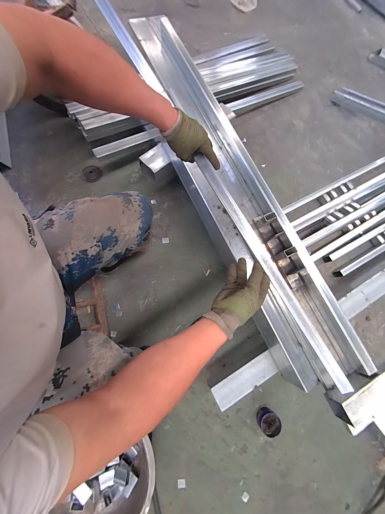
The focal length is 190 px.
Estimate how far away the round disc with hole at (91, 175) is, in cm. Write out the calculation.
Opposite edges: (82, 174), (102, 174)
Actual span ≈ 10.2 cm
Span in the image = 102 − 82 = 20 px
Distance = focal length × actual span ÷ span in the image = 190 × 10.2 ÷ 20 = 96.9 cm
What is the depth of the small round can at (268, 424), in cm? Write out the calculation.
Opposite edges: (259, 407), (277, 436)
Actual span ≈ 12.8 cm
Span in the image = √((277 − 259)² + (436 − 407)²) = 34 px
Distance = focal length × actual span ÷ span in the image = 190 × 12.8 ÷ 34 = 71.5 cm
